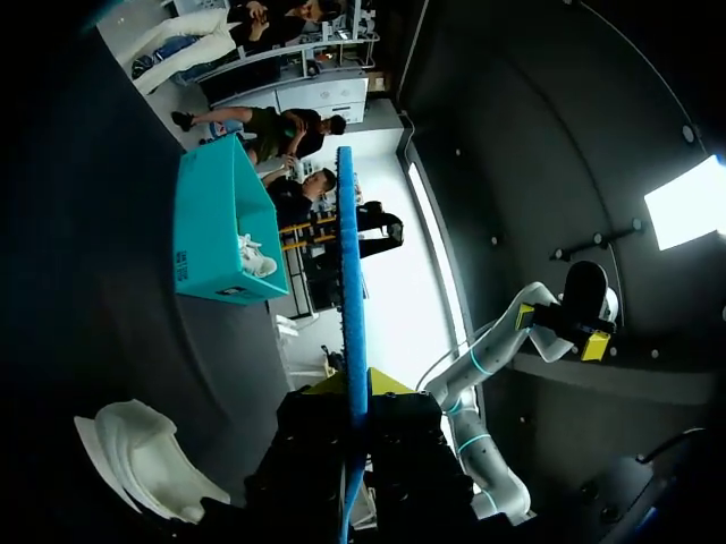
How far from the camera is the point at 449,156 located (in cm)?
333.5

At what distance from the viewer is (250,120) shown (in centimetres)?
162.9

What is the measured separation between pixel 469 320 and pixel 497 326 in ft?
9.01

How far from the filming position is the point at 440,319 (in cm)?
332.1

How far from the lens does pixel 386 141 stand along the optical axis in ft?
11.22

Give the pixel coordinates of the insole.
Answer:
(349,285)

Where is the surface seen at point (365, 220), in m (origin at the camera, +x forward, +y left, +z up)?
(2.457, -0.050, 0.600)

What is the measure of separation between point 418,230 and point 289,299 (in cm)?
212.8

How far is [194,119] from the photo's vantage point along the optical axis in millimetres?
1342

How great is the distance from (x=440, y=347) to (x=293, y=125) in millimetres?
3328

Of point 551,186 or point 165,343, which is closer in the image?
point 165,343

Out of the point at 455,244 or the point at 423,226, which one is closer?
the point at 455,244

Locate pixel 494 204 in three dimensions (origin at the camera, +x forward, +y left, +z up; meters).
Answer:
(2.758, -1.786, 0.985)

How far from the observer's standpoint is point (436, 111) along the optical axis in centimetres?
296.2

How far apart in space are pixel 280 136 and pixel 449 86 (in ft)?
8.16

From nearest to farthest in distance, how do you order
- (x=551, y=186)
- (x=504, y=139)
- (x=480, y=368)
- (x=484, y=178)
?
(x=480, y=368)
(x=551, y=186)
(x=504, y=139)
(x=484, y=178)

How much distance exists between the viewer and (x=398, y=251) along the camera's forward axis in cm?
342.2

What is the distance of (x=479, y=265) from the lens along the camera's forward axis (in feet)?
10.40
